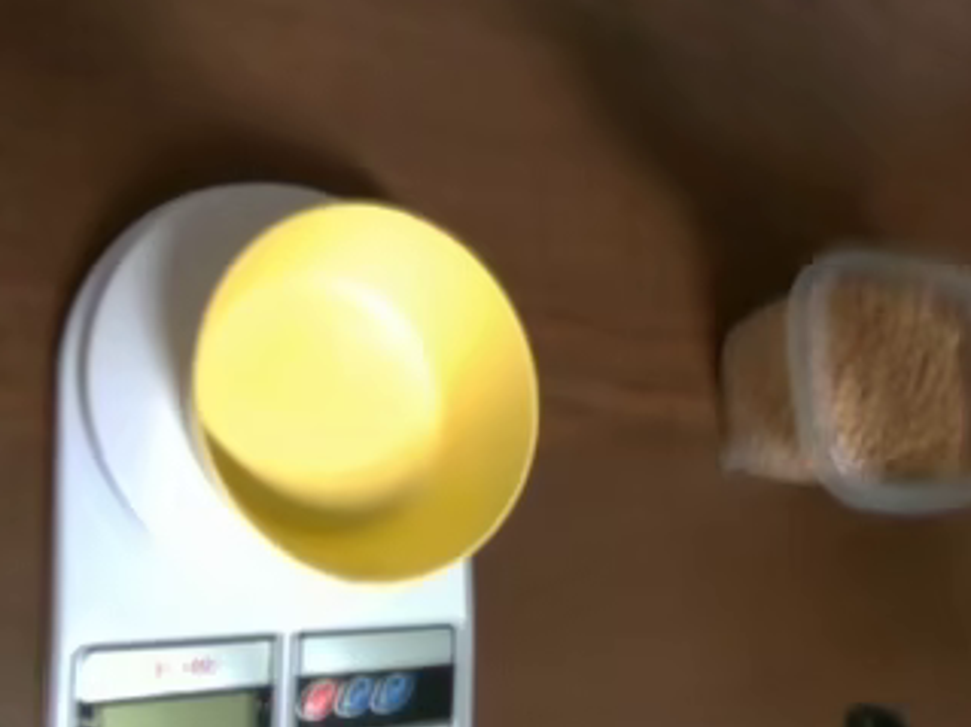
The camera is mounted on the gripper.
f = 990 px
If I'm looking through this camera, how far away is the pale yellow bowl @ [366, 378] in cm? No need to be exact.
35 cm

depth of the container @ [887, 342]
Answer in cm. No need to be exact.
49 cm

Not the length, the width: how wide is the pale yellow bowl @ [366, 378] in cm? No need to be exact.
11 cm

camera to the scale distance pls
Answer in cm. No need to be exact.
34 cm

